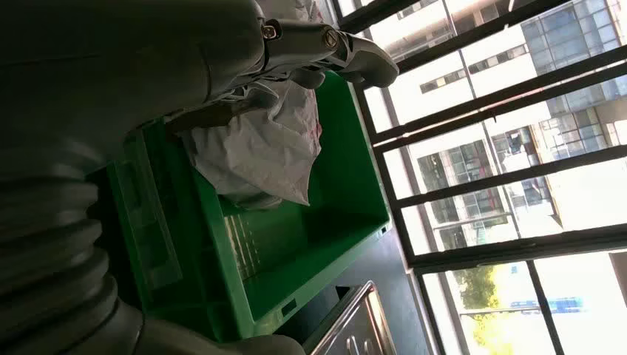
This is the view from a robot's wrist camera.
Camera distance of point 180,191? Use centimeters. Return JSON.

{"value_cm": 23.6}

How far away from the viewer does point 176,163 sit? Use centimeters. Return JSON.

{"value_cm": 23.5}

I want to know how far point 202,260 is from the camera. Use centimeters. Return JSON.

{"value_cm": 23.5}

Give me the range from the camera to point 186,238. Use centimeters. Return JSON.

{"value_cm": 23.8}

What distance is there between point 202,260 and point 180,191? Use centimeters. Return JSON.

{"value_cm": 5.4}

